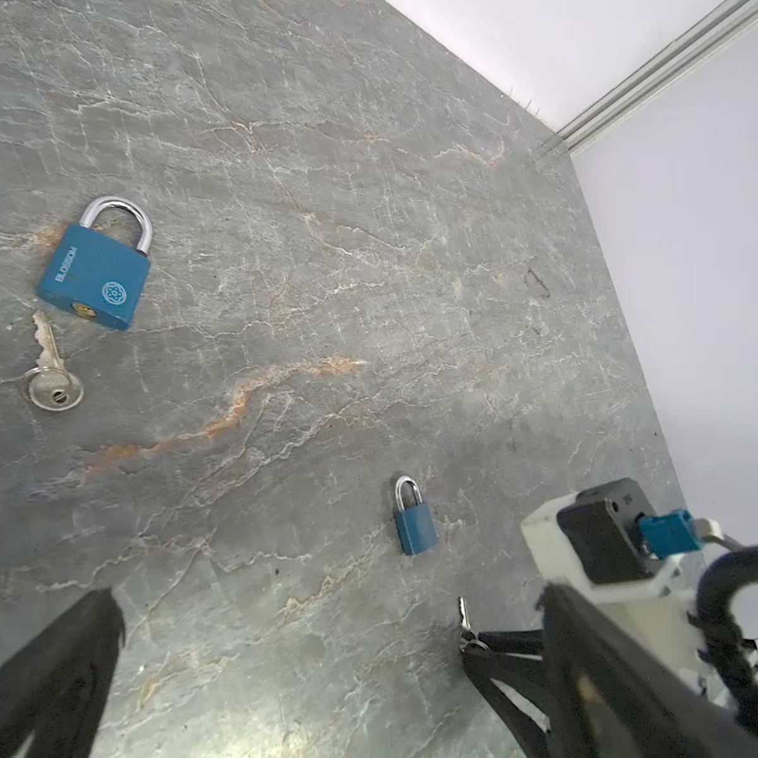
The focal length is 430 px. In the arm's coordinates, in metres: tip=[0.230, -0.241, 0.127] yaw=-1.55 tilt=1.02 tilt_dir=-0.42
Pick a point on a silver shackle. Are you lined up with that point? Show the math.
Silver shackle: at (108, 201)
Spot straight below the gripper: (161, 599)
Offset right in the image: about -0.054 m
Offset up in the image: about 0.166 m
Image right, in the arm's axes = (cos(yaw), sin(yaw)) = (cos(-1.55), sin(-1.55)) = (0.021, -1.000)
Image up, in the arm's axes = (-sin(yaw), cos(yaw)) = (1.000, 0.021)
Move = offset right * image right + offset up * image up = -0.054 * (0.021, -1.000) + 0.166 * (1.000, 0.021) = (0.165, 0.057) m
Goal = tip + move = (0.230, -0.241) + (0.165, 0.057) = (0.395, -0.184) m
Distance to move = sqrt(0.165^2 + 0.057^2) = 0.175 m
Lined up (within 0.02 m)? 0.175 >= 0.02, so no
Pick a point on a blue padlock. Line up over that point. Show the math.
Blue padlock: at (96, 272)
Spot straight below the gripper: (161, 599)
Offset right in the image: about -0.051 m
Offset up in the image: about 0.124 m
Image right, in the arm's axes = (cos(yaw), sin(yaw)) = (cos(-1.55), sin(-1.55)) = (0.021, -1.000)
Image up, in the arm's axes = (-sin(yaw), cos(yaw)) = (1.000, 0.021)
Move = offset right * image right + offset up * image up = -0.051 * (0.021, -1.000) + 0.124 * (1.000, 0.021) = (0.123, 0.054) m
Goal = tip + move = (0.230, -0.241) + (0.123, 0.054) = (0.353, -0.187) m
Distance to move = sqrt(0.123^2 + 0.054^2) = 0.134 m
Lined up already (within 0.02 m)? 0.134 >= 0.02, so no
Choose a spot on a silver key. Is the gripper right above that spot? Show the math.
Silver key: at (54, 388)
Spot straight below the gripper: (161, 599)
Offset right in the image: about -0.056 m
Offset up in the image: about 0.076 m
Image right, in the arm's axes = (cos(yaw), sin(yaw)) = (cos(-1.55), sin(-1.55)) = (0.021, -1.000)
Image up, in the arm's axes = (-sin(yaw), cos(yaw)) = (1.000, 0.021)
Move = offset right * image right + offset up * image up = -0.056 * (0.021, -1.000) + 0.076 * (1.000, 0.021) = (0.075, 0.058) m
Goal = tip + move = (0.230, -0.241) + (0.075, 0.058) = (0.305, -0.183) m
Distance to move = sqrt(0.075^2 + 0.058^2) = 0.095 m
Lined up (within 0.02 m)? 0.095 >= 0.02, so no
